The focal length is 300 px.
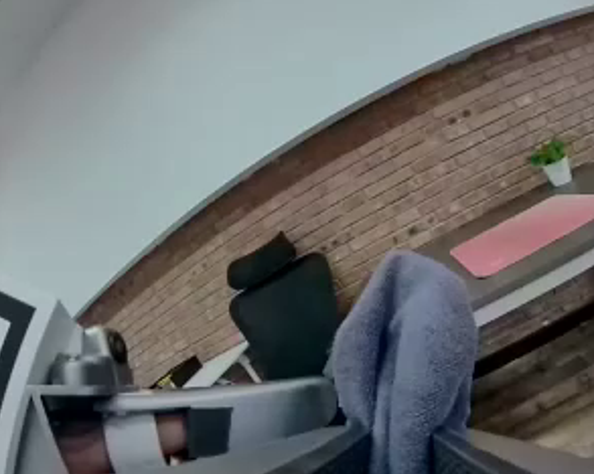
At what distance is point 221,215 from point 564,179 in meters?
1.541

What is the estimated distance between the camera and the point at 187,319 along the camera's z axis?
174.5 cm

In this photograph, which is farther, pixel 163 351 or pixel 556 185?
pixel 163 351

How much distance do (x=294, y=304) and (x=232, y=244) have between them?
47.8cm

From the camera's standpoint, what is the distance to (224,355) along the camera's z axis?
1571 mm

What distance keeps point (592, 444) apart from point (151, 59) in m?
2.465

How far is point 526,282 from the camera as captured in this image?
468 millimetres

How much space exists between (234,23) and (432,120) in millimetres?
1004

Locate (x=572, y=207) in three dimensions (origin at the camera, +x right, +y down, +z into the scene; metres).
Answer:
(0.720, -0.105, 0.605)

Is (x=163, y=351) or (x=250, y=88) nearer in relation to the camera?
(x=250, y=88)

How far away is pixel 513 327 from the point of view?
1.158m

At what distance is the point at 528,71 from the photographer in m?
1.034

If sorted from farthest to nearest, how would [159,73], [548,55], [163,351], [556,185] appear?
[163,351], [159,73], [548,55], [556,185]

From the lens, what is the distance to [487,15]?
967 millimetres

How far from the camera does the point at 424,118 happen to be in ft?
4.001

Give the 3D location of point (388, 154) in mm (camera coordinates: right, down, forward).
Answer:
(379, -366, 1288)

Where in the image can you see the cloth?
[402, 357]

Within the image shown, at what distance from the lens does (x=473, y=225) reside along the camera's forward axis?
1075mm
